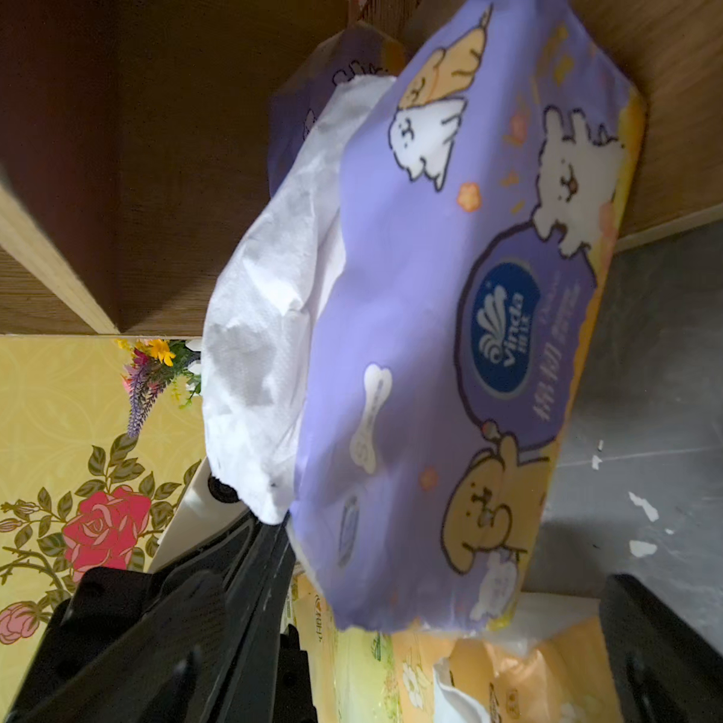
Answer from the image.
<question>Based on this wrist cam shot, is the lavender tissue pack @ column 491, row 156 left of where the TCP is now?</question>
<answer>nope</answer>
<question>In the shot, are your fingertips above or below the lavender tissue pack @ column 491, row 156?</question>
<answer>below</answer>
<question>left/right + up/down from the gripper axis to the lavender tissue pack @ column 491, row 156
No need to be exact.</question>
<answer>right 2 centimetres, then up 9 centimetres</answer>
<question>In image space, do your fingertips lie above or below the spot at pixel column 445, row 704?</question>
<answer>above</answer>
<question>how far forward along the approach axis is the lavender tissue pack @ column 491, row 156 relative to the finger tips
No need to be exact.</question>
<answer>~3 centimetres</answer>
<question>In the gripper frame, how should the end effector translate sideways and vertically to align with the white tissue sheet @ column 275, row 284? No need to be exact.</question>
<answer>left 4 centimetres, then up 5 centimetres</answer>
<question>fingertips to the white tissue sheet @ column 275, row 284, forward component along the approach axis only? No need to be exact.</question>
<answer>~6 centimetres</answer>
